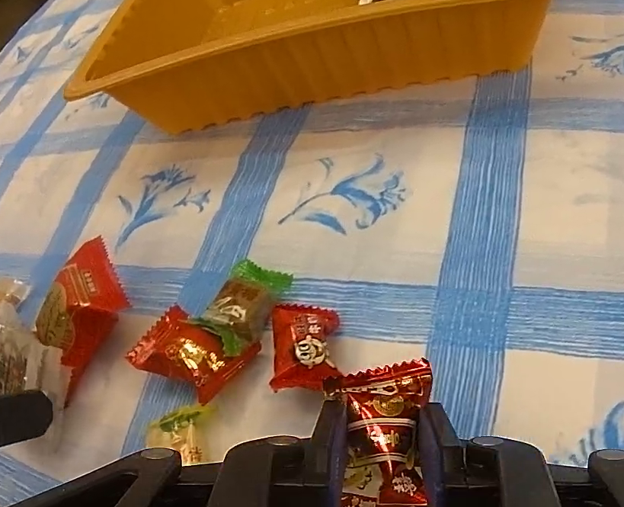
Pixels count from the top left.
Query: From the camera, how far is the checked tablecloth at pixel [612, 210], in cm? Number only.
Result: 20.9
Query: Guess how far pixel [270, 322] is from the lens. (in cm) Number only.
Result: 23.4
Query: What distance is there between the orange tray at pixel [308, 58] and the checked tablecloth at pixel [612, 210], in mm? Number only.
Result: 161
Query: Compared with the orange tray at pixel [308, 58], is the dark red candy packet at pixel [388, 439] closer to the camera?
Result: yes
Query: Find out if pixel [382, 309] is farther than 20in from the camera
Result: no
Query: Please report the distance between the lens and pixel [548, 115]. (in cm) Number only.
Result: 24.9
